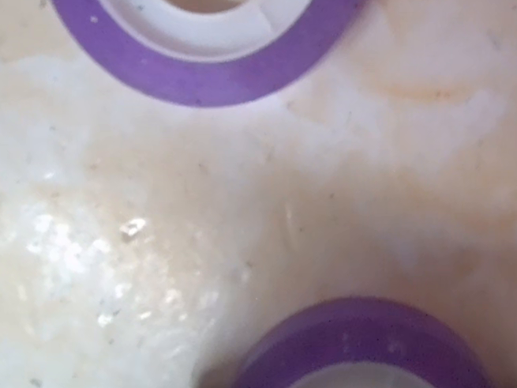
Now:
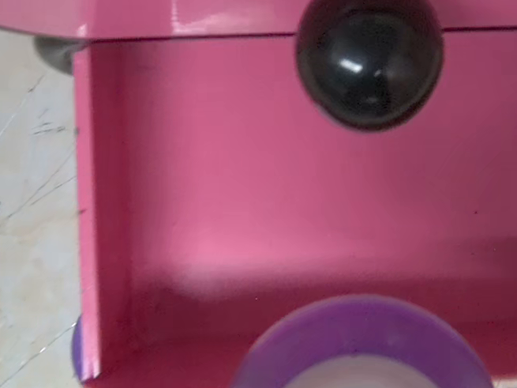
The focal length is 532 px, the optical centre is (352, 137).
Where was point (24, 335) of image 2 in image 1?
out of view
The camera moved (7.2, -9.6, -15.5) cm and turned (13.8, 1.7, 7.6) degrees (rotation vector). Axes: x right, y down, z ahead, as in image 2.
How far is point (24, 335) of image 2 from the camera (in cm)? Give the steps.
Same point in image 1: out of view, so can't triangulate
Estimated depth: about 25.1 cm
